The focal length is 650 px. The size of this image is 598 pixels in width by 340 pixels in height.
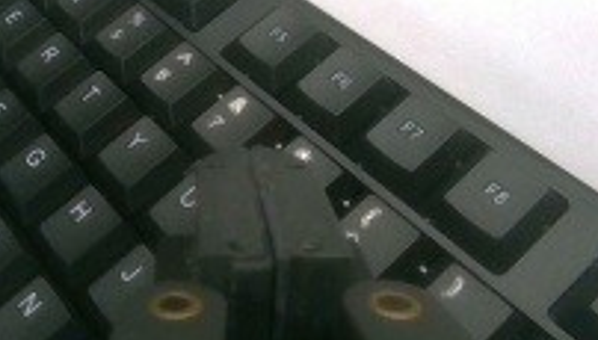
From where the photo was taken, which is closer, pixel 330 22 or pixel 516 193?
pixel 516 193

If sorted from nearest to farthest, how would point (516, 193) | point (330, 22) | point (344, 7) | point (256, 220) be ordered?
point (256, 220) → point (516, 193) → point (330, 22) → point (344, 7)

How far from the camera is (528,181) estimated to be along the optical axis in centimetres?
12.3

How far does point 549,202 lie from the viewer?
122 mm

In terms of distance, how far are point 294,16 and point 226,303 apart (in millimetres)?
89

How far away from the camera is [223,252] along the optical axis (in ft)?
0.25

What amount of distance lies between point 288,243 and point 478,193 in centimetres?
5.6

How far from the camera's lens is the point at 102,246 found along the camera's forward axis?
0.407 ft

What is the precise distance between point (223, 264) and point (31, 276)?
0.218 feet

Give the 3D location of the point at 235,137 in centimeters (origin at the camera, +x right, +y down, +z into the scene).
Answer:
(-1.3, -0.7, 13.3)

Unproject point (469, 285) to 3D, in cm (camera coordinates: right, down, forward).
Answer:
(2.8, 1.9, 11.4)

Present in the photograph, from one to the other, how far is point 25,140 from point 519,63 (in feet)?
0.39

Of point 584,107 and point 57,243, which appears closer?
point 57,243

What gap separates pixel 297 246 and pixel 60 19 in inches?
4.44

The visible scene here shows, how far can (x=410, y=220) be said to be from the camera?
0.404ft

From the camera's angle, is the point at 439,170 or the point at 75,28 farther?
the point at 75,28

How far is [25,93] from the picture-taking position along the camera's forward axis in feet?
0.49

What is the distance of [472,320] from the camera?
4.39 inches

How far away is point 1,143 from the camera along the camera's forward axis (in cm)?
13.9

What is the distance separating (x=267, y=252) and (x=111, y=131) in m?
0.07

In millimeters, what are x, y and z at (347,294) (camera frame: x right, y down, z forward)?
(5, 13, 71)

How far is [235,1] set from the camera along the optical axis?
0.512ft

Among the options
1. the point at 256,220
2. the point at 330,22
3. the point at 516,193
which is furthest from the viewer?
the point at 330,22
